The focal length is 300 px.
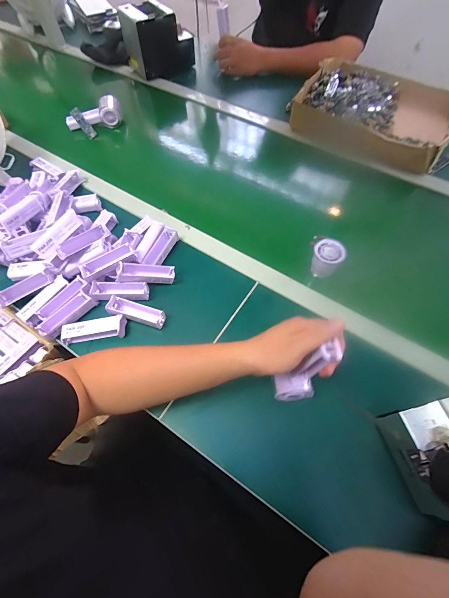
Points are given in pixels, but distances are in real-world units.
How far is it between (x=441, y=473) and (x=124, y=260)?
0.54 m

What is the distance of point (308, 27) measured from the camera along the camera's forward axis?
1.01m

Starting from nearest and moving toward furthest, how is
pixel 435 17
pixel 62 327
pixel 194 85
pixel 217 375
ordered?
pixel 217 375
pixel 62 327
pixel 194 85
pixel 435 17

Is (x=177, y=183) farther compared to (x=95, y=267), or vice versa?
(x=177, y=183)

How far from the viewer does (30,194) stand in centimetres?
60.8

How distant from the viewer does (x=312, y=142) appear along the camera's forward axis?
2.633 ft

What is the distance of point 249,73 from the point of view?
925 millimetres

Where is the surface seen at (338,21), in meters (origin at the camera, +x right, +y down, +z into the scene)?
(0.364, -0.886, 0.941)

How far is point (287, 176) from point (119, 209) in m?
2.07

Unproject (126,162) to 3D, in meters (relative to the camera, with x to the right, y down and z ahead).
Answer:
(-0.689, -0.962, 2.083)

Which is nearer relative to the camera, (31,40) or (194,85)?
(194,85)

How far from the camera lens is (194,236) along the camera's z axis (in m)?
0.63

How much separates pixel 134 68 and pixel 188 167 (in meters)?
1.24

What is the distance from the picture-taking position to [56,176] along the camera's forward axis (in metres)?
0.68

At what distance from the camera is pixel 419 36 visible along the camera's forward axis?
148.5 centimetres

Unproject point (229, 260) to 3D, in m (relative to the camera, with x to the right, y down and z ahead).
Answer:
(0.010, -0.080, 0.614)

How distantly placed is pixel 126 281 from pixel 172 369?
0.23 metres

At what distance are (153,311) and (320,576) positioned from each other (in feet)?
1.30

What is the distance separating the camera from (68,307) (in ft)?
1.71

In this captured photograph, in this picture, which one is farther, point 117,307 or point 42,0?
point 42,0

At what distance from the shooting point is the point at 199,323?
53.3 centimetres

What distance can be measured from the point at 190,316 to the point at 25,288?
1.017 ft

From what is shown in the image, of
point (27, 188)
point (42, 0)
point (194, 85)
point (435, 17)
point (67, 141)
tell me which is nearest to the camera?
point (27, 188)
